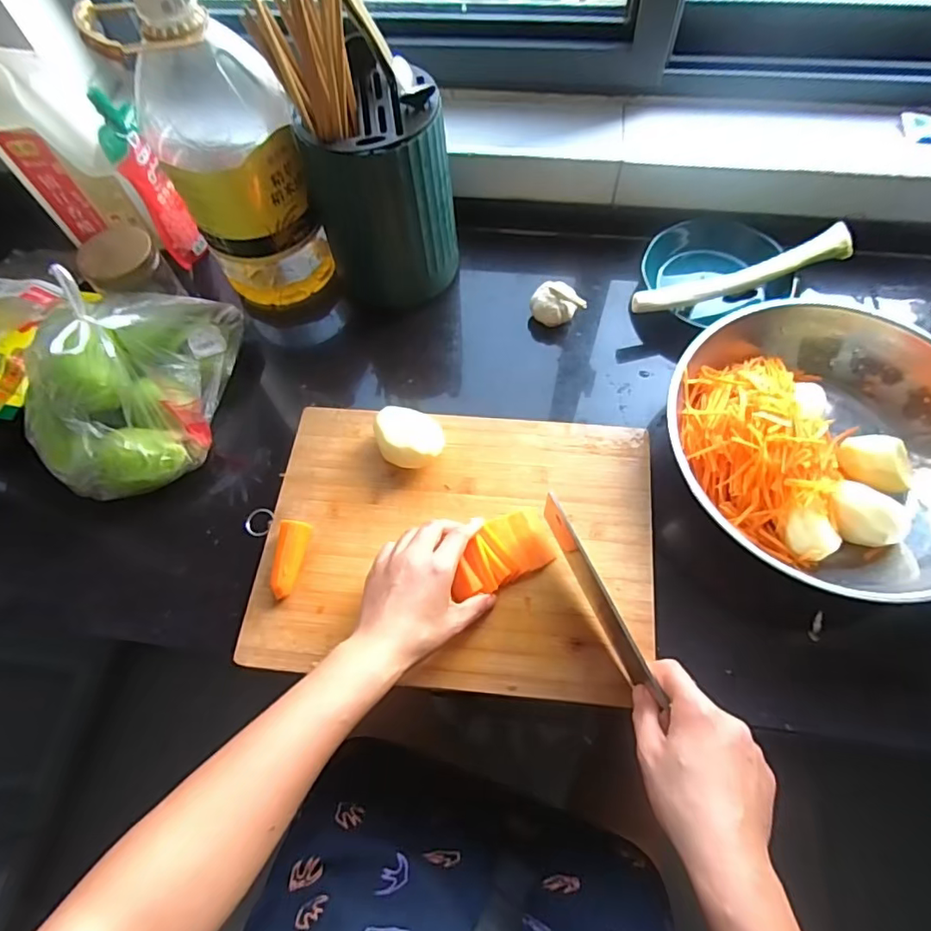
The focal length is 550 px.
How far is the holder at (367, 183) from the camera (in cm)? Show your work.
Edge pixels: (348, 21), (382, 309)
Physical size ≈ 32.2 cm
Apparent size = √((382 − 348)² + (309 − 21)²) = 290 px
Depth = focal length × physical size ÷ apparent size = 550 × 32.2 ÷ 290 = 61.1 cm
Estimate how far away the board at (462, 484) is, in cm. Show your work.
Edge pixels: (248, 597), (655, 597)
Physical size ≈ 39.2 cm
Apparent size = 655 − 248 = 407 px
Depth = focal length × physical size ÷ apparent size = 550 × 39.2 ÷ 407 = 53.0 cm
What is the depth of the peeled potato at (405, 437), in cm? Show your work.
Edge pixels: (375, 437), (445, 437)
Physical size ≈ 7.1 cm
Apparent size = 445 − 375 = 70 px
Depth = focal length × physical size ÷ apparent size = 550 × 7.1 ÷ 70 = 55.8 cm
